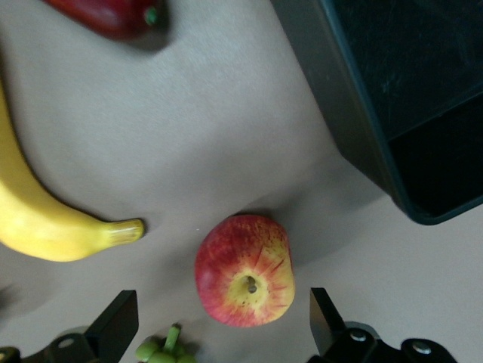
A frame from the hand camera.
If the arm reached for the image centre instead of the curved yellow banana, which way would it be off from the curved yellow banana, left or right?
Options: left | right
right
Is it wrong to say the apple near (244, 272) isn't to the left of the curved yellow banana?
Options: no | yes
no
